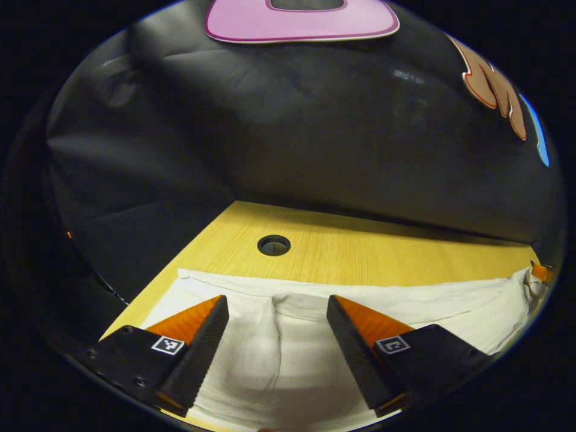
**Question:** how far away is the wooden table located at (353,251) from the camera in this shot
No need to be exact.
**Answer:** about 29 cm

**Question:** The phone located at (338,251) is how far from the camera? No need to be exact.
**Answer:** There isn't a phone in this view.

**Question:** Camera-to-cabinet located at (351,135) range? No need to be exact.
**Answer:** I don't see a cabinet.

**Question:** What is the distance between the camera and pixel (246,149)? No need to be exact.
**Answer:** about 27 cm

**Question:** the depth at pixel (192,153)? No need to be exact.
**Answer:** about 30 cm

